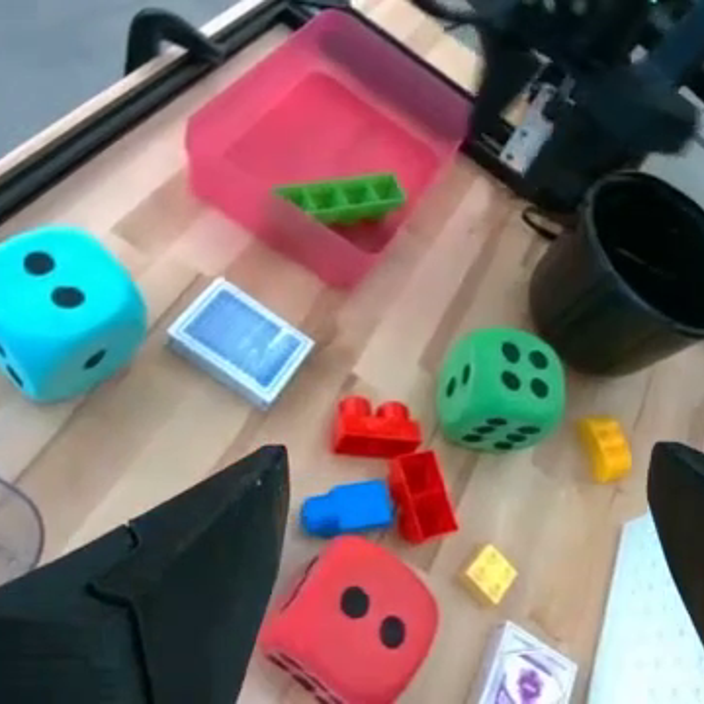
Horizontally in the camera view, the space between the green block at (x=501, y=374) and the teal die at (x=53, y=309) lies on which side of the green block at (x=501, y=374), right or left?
left
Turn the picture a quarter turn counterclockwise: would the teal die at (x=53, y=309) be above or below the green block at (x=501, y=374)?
below
